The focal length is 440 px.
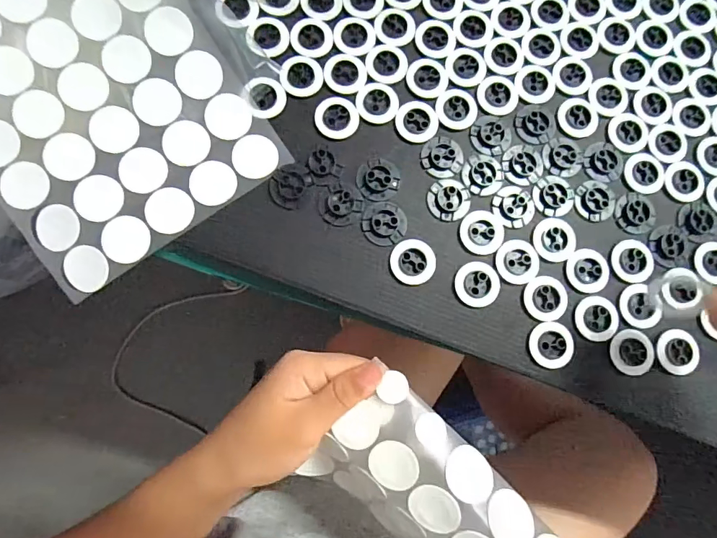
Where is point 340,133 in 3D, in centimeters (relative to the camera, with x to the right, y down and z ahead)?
(-1.2, -8.7, 28.0)

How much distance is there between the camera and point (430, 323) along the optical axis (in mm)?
270

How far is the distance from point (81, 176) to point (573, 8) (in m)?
0.347

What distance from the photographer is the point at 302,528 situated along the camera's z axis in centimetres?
35.2

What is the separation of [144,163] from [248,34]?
0.105 m

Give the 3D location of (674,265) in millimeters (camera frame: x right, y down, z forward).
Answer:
(209, -2, 289)

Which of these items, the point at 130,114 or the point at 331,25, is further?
the point at 331,25

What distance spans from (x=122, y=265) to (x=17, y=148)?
3.57 inches

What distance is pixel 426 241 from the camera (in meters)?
0.276

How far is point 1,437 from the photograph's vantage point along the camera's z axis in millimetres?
939

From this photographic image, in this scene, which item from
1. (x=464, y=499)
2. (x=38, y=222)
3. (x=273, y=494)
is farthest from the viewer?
(x=273, y=494)

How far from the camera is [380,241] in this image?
273mm

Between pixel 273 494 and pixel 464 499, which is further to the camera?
pixel 273 494

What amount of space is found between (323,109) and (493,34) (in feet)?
0.434

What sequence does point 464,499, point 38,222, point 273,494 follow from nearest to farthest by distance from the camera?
point 464,499 → point 38,222 → point 273,494

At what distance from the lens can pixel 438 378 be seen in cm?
49.8

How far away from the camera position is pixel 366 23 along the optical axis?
293mm

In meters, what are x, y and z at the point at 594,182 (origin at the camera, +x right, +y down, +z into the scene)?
(0.160, -0.059, 0.295)

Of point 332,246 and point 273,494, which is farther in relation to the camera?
point 273,494

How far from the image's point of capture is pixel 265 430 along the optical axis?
0.233m

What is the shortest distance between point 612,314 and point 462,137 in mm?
149

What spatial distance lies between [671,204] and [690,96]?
3.23 inches

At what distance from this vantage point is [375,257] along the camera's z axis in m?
0.272
